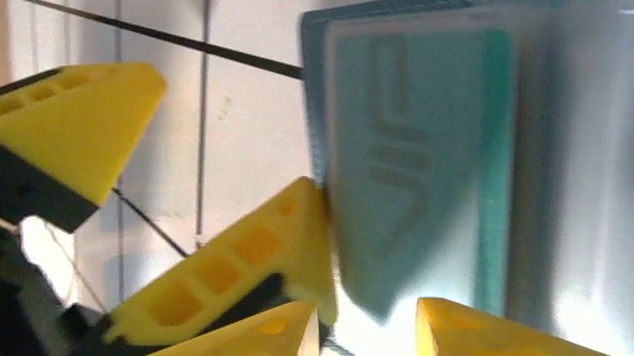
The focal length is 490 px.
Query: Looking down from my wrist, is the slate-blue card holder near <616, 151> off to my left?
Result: No.
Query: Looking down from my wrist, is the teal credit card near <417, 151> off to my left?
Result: No.
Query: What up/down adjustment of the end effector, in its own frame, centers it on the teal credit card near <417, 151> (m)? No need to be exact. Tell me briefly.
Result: Move 0.02 metres up.
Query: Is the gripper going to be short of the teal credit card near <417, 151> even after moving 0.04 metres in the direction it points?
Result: No.
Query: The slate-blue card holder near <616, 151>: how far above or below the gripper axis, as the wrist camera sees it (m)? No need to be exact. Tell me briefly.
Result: 0.03 metres up.
